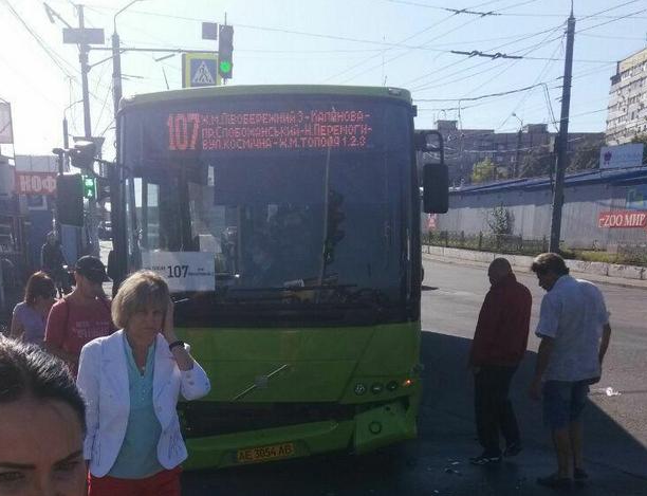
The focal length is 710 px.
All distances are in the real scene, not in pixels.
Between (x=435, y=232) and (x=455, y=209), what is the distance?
7.30 ft

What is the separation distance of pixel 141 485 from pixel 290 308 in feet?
8.10

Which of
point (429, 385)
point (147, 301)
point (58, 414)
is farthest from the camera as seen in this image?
point (429, 385)

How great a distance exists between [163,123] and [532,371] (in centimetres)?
708

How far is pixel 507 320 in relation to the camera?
6.43 meters

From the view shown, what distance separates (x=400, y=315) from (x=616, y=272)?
26051 mm

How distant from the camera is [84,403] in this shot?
62.7 inches

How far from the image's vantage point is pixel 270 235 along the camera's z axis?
5759 mm

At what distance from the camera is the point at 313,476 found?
6.16m

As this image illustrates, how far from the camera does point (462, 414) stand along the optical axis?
848cm

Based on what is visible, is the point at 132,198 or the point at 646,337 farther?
the point at 646,337

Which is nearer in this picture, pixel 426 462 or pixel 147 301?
pixel 147 301

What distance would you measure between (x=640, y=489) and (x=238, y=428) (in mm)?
3352

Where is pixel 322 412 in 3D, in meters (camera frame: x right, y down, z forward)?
(0.00, 1.35, 5.73)

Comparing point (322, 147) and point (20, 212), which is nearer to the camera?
point (322, 147)

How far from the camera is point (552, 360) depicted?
5.85 m

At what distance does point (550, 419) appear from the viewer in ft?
19.2

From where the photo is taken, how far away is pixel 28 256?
22.9 metres

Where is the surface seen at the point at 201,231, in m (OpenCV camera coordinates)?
(-1.00, -0.14, 5.79)

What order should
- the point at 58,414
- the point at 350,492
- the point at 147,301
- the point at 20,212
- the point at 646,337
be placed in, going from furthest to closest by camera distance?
the point at 20,212 > the point at 646,337 > the point at 350,492 > the point at 147,301 > the point at 58,414

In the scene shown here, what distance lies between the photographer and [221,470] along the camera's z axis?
20.6ft

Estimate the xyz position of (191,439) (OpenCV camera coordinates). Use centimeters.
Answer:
(-107, 155, 567)

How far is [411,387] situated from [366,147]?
6.65 feet
